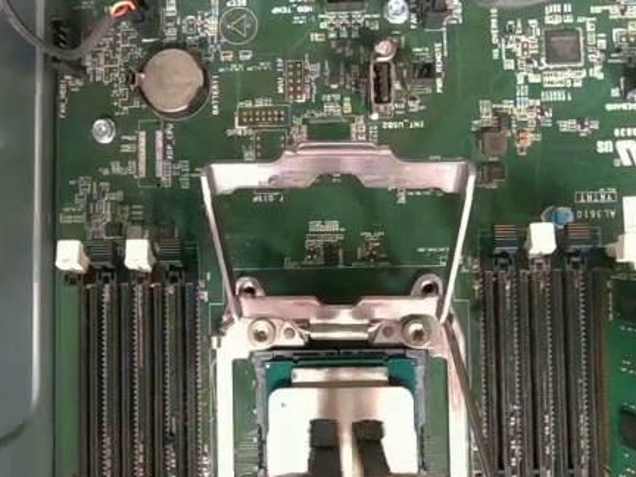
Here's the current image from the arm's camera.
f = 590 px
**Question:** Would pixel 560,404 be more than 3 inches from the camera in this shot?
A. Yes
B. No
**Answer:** A. Yes

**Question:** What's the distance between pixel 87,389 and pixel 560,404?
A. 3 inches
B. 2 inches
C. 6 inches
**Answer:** C. 6 inches

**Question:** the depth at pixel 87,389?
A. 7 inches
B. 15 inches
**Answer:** A. 7 inches

